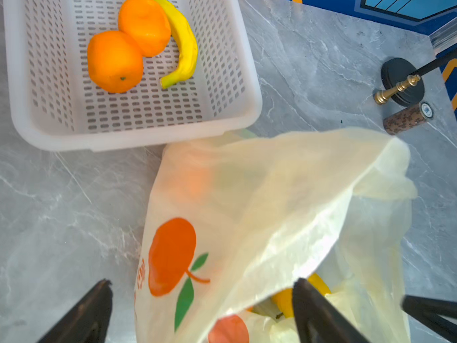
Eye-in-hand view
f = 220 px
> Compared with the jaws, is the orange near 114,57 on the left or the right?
left
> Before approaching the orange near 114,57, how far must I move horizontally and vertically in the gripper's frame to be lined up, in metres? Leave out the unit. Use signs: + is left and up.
0.113, 0.073
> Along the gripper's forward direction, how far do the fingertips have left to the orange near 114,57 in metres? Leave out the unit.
0.246
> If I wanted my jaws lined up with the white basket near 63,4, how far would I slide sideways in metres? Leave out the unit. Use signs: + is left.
0.210
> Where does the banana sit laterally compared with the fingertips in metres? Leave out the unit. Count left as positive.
0.037
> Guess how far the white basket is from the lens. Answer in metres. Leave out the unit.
0.334
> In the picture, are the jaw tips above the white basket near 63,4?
no
